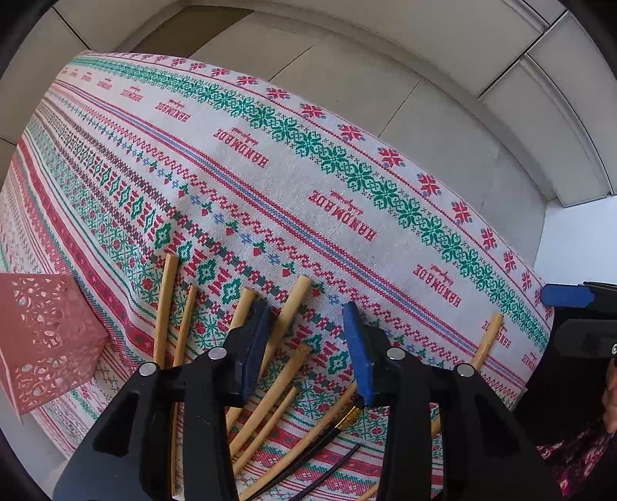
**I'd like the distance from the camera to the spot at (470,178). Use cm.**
46.6 cm

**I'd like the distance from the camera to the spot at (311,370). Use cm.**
12.3 cm

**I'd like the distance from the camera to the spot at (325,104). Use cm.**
46.2 cm

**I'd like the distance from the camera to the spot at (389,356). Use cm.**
7.6 cm

